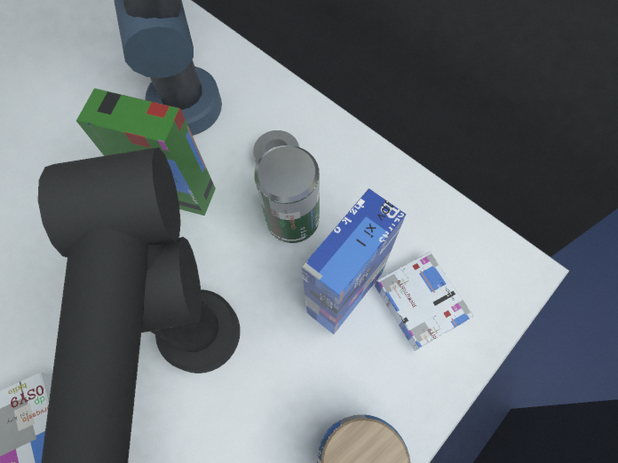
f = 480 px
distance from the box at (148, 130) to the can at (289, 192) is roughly 5.6 inches
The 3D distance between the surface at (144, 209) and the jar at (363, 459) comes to 10.5 inches.
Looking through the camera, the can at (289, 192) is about 18.7 inches away.
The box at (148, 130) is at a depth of 17.7 inches.
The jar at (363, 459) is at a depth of 15.6 inches.
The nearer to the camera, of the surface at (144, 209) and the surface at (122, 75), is the surface at (144, 209).
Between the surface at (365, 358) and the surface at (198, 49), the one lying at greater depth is the surface at (198, 49).
